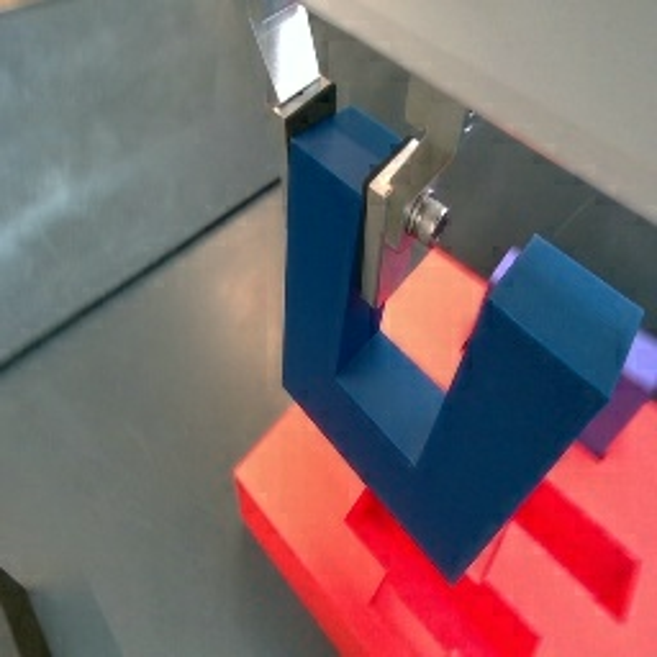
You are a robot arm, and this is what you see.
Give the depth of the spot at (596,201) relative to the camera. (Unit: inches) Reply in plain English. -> Approximately 13.3 inches.
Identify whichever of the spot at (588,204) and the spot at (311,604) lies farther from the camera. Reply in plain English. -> Probably the spot at (588,204).
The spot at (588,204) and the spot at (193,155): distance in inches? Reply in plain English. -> About 15.3 inches, straight-line.
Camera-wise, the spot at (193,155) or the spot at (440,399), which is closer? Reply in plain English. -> The spot at (440,399), it seems.
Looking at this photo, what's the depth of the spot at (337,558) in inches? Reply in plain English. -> 8.7 inches from the camera.
